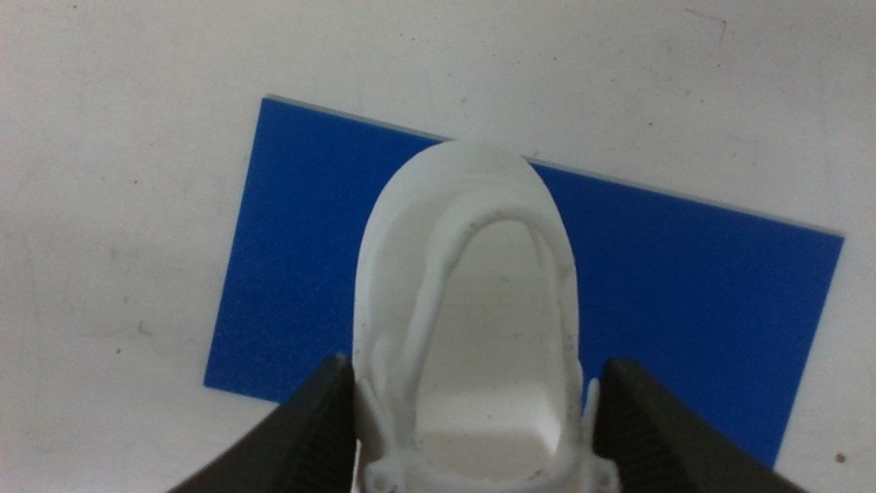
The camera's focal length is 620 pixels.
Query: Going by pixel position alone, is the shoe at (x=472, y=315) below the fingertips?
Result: No.
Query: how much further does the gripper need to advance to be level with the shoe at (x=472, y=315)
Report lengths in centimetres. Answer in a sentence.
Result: It's 3.6 centimetres.
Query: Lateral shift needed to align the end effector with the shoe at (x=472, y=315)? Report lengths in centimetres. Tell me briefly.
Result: For the shoe at (x=472, y=315): 0.3 centimetres right.
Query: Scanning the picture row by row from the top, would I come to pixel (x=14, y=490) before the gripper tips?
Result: No.
